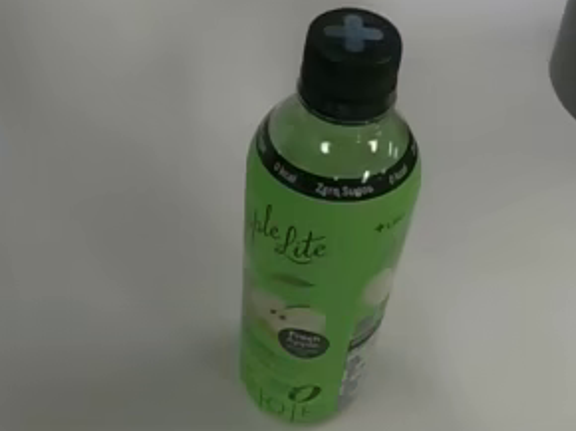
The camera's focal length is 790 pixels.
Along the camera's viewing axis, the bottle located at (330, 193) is 25 centimetres out.
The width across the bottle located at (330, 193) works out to 6 centimetres.
